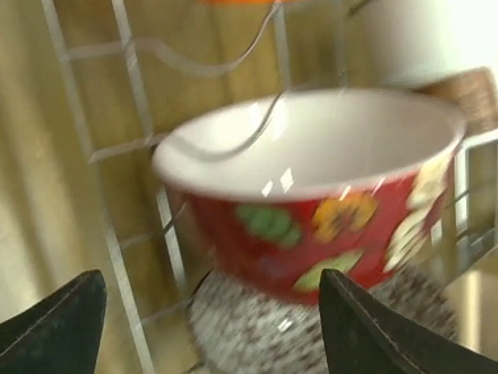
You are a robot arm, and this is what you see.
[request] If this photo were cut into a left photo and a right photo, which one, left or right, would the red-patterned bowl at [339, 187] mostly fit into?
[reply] right
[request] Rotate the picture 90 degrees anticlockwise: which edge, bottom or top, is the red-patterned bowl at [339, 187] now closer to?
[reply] top
